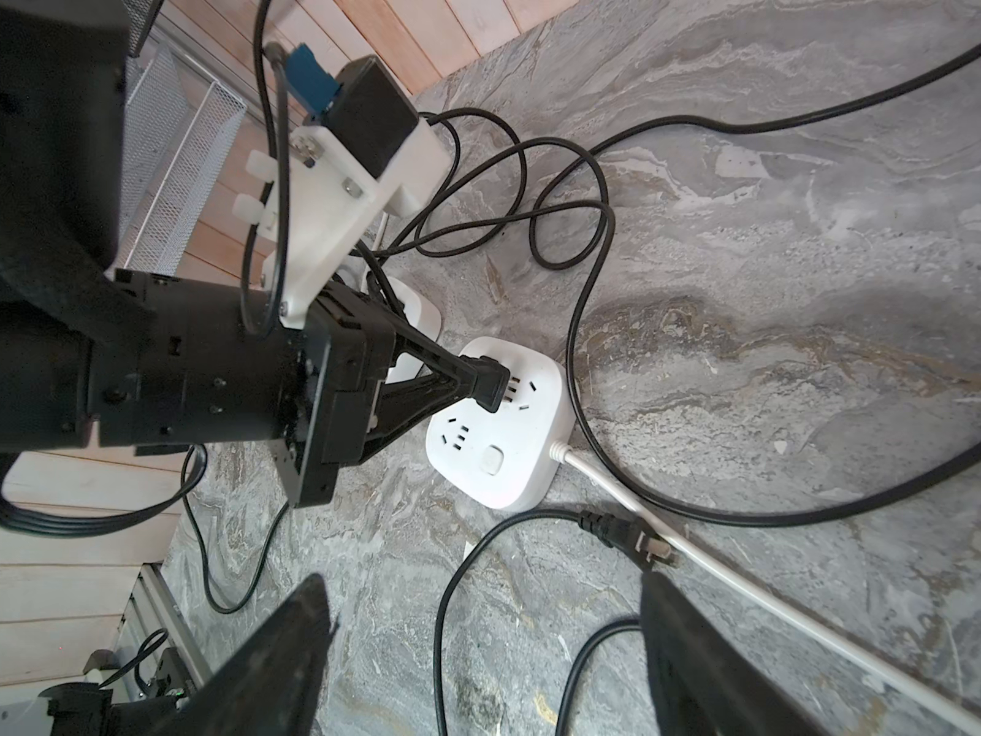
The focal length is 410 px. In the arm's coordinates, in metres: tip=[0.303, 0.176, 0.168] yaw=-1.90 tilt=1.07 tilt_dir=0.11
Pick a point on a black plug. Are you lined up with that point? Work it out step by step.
Black plug: at (627, 535)
Going straight down, the gripper lands at: (682, 589)
Error right in the picture ≈ -0.016 m
Error up in the picture ≈ 0.023 m
Picture right, in the arm's axes = (cos(yaw), sin(yaw)) = (cos(-1.90), sin(-1.90)) = (-0.323, -0.946)
Picture up, in the arm's axes = (-sin(yaw), cos(yaw)) = (0.946, -0.323)
Move = error right × picture right + error up × picture up = -0.016 × (-0.323, -0.946) + 0.023 × (0.946, -0.323) = (0.027, 0.008) m
New position = tip + move = (0.303, 0.176) + (0.027, 0.008) = (0.330, 0.184) m
Length of the move = √(0.027² + 0.008²) = 0.028 m
Lined up (within 0.02 m)? 0.028 ≥ 0.02, so no
